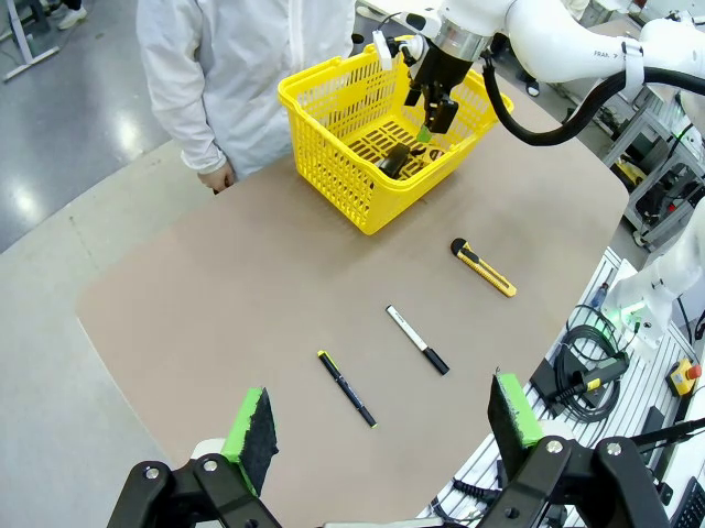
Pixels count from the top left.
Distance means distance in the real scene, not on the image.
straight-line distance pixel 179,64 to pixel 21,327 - 137.6 centimetres
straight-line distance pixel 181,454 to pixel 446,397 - 39.4 centimetres
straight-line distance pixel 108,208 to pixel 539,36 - 181.5 centimetres
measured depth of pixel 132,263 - 57.8 centimetres
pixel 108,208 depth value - 159.8 centimetres
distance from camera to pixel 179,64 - 63.6 centimetres
